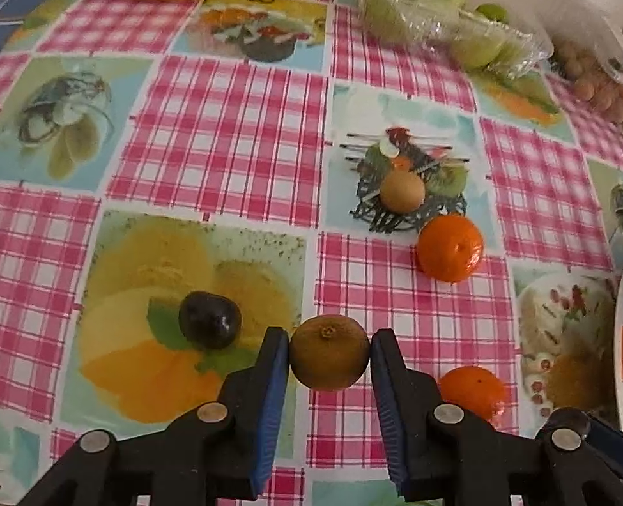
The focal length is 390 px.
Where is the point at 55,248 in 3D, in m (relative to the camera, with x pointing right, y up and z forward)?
(-0.139, 0.001, 0.181)

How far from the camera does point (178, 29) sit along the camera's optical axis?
26.4 cm

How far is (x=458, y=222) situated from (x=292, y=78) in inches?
6.09

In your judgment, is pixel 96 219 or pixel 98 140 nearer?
pixel 96 219

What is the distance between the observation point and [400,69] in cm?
28.5

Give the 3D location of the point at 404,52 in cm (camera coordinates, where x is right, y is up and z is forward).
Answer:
(8.0, 17.5, 30.5)

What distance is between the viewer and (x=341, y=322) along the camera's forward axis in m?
0.122

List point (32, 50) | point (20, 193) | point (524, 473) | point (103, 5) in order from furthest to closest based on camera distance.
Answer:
point (103, 5)
point (32, 50)
point (20, 193)
point (524, 473)

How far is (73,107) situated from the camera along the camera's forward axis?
218 mm

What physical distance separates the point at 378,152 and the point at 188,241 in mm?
132

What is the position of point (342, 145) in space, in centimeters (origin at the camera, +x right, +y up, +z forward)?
(2.0, 6.9, 24.3)

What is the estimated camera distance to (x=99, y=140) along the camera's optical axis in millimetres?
212

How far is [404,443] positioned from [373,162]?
0.197 meters

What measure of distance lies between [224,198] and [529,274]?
0.198m

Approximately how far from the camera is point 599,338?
0.222 meters

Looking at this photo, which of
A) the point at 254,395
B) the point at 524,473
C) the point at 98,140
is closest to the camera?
the point at 524,473

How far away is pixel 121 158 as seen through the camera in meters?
0.210

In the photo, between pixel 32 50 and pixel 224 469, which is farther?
pixel 32 50

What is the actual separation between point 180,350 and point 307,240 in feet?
0.288

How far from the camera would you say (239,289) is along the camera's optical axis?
0.194 meters

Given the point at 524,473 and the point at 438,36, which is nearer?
the point at 524,473

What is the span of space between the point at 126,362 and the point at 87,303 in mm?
37

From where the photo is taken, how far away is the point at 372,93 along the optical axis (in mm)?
267
